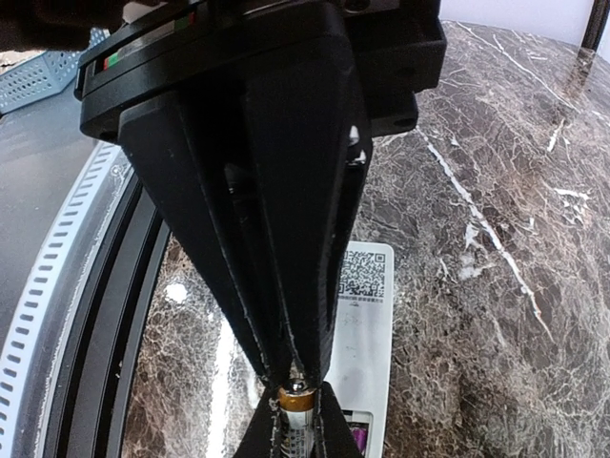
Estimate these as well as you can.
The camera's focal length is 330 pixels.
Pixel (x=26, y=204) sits 25.5 cm from the camera.
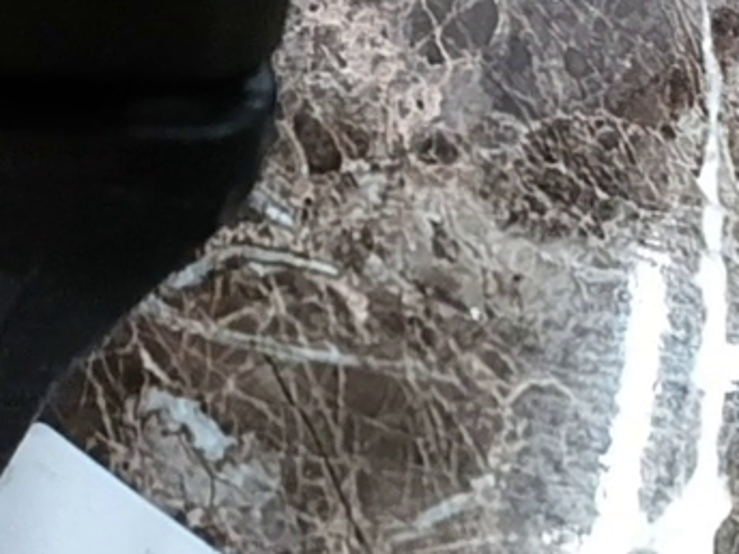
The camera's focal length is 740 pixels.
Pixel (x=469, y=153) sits 12.2 cm from the camera.
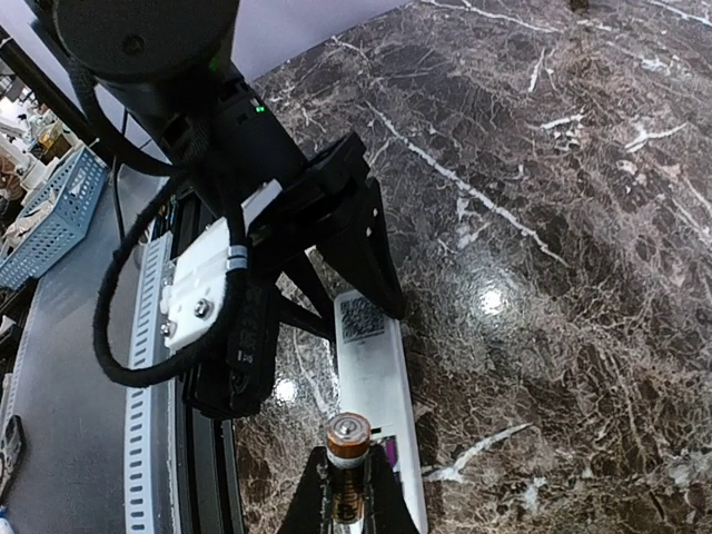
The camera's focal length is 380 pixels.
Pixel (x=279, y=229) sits 16.6 cm from the camera.
